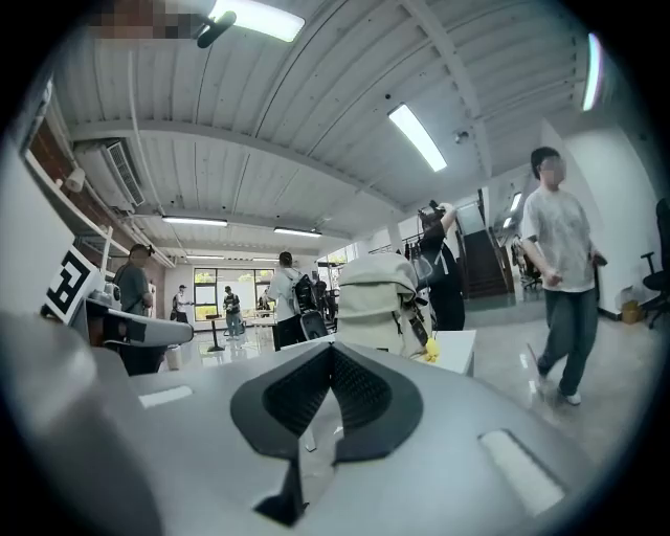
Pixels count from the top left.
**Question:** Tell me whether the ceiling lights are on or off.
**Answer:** The ceiling lights are on.

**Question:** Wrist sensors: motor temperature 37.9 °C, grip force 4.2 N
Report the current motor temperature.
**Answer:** The motor temperature is 37.9 °C.

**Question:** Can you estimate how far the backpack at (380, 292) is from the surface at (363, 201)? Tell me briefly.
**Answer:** Looks like 3.05 metres.

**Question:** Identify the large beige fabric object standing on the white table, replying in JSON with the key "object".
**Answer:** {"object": "backpack"}

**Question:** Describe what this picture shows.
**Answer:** A fisheye view past a black gripper shows a large indoor room with several people standing or walking about, a beige bag on a white table, and long lights on a pale ceiling.

